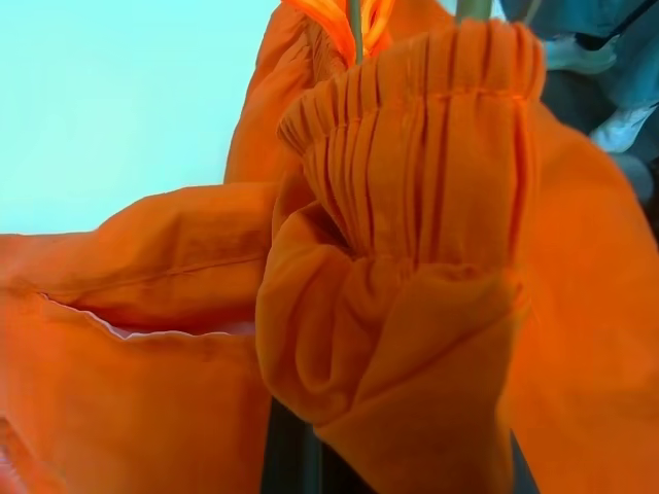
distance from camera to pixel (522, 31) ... 6.2 cm
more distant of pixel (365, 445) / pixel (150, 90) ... pixel (150, 90)
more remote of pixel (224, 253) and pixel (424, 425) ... pixel (224, 253)
